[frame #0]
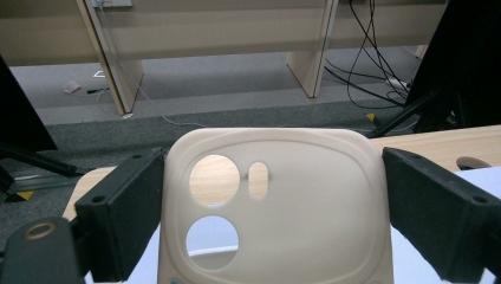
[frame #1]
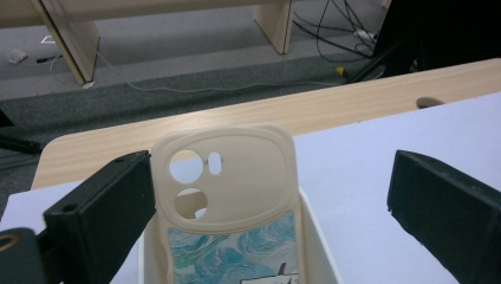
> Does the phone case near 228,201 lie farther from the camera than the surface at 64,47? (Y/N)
N
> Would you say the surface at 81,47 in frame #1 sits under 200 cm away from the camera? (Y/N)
Y
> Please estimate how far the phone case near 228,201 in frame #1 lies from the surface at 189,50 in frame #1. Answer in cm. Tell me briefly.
~170.8 cm
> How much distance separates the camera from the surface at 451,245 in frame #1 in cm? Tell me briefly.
Looks like 6.9 cm.
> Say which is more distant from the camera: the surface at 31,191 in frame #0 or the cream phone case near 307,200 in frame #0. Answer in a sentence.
It would be the surface at 31,191 in frame #0.
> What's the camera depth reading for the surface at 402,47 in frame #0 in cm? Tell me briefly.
Looks like 229.7 cm.
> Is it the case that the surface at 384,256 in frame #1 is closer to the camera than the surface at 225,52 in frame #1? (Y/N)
Y
